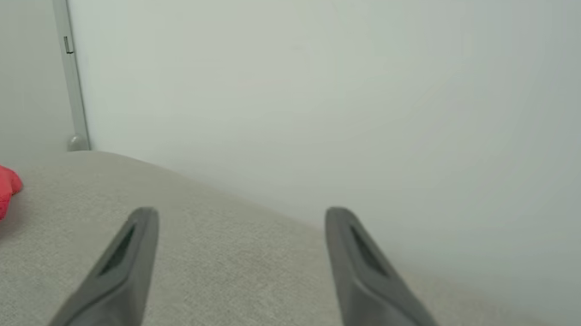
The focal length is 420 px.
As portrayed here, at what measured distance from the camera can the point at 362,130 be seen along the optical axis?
23.28 inches

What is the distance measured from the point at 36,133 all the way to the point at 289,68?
60.0cm

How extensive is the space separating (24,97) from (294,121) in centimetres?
58.5

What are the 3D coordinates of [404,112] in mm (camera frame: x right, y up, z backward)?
(142, 63, -557)

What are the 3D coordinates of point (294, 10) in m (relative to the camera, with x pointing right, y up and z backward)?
(0.003, 0.209, -0.595)

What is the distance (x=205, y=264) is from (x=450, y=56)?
14.30 inches

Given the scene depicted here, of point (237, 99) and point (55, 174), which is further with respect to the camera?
point (237, 99)

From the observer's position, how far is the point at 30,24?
0.786m

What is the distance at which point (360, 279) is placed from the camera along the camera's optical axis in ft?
0.271

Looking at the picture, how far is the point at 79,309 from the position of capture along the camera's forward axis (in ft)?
0.232

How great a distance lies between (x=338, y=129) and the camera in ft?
2.000

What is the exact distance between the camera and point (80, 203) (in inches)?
17.68

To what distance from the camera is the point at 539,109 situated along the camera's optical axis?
48.3cm

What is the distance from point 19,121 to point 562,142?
3.013 feet

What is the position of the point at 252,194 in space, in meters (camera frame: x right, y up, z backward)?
(-0.068, -0.055, -0.731)

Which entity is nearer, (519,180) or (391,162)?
(519,180)

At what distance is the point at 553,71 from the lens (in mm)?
468

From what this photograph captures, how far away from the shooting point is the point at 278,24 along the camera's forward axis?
2.012ft

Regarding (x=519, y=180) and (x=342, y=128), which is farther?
(x=342, y=128)

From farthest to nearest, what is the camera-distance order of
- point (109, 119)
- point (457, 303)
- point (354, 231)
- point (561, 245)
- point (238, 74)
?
point (109, 119) > point (238, 74) > point (561, 245) > point (457, 303) > point (354, 231)

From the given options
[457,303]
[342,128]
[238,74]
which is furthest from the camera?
[238,74]

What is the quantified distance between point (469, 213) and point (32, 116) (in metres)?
0.840

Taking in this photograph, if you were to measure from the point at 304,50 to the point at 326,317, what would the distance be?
0.391 metres
